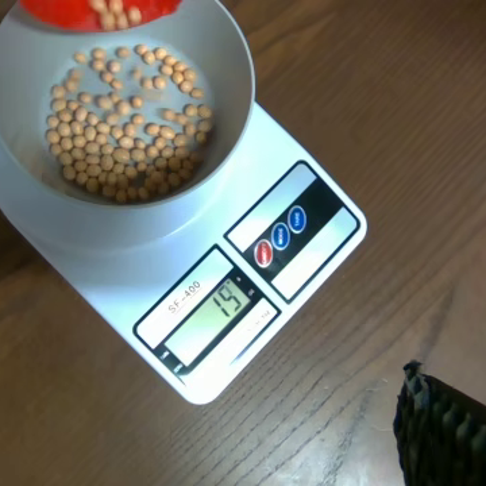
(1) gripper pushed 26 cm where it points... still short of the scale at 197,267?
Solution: no
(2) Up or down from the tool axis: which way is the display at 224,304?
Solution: Go down.
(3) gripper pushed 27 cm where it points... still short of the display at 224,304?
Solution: no
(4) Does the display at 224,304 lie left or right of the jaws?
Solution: Hmm, right.
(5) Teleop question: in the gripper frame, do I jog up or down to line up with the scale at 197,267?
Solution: The gripper should go down.
